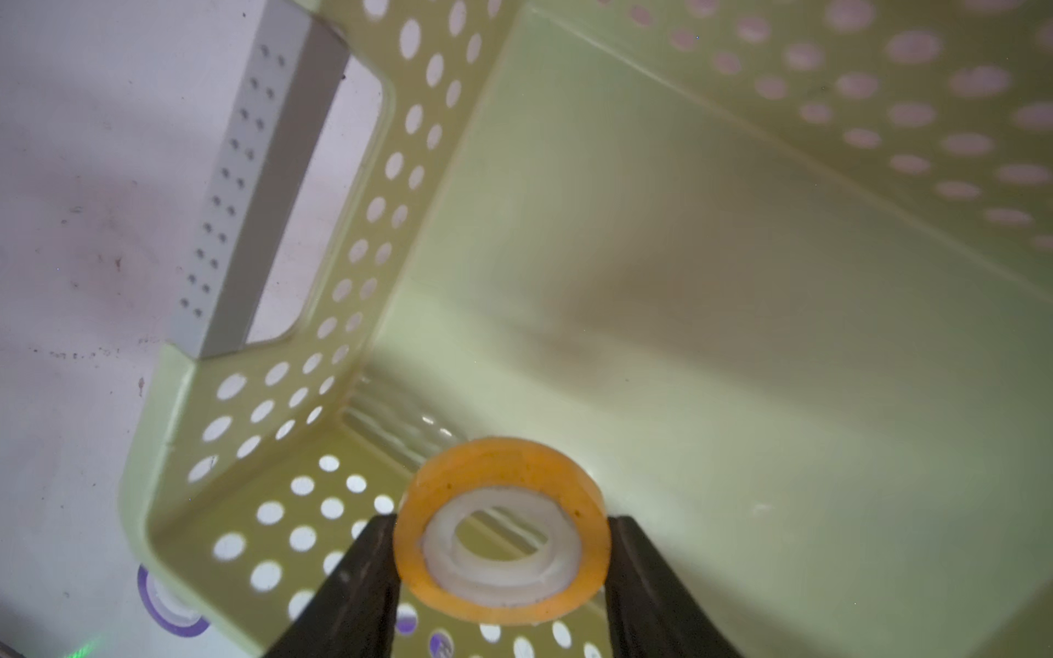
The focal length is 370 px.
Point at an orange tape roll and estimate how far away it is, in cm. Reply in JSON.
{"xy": [513, 474], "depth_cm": 8.2}
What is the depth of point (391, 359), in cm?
17.5
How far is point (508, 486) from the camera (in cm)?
8.3
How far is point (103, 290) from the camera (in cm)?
20.1
